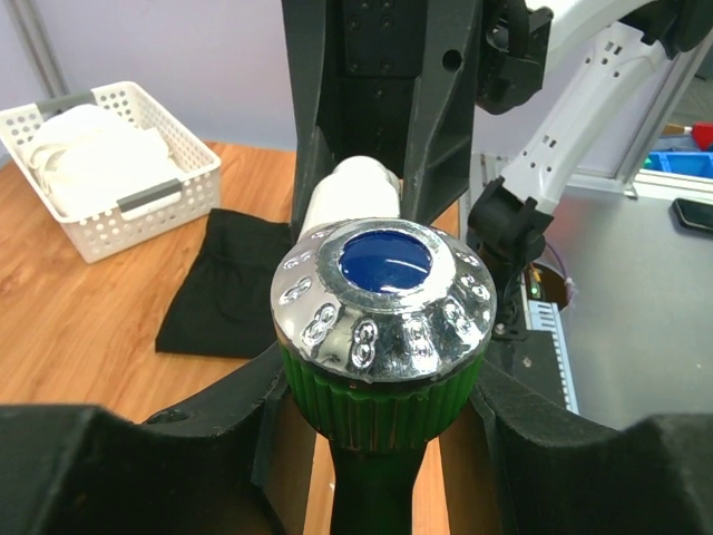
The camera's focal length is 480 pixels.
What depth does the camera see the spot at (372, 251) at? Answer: 8.0 cm
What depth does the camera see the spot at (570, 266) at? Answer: 67.4 cm
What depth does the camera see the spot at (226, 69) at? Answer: 81.7 cm
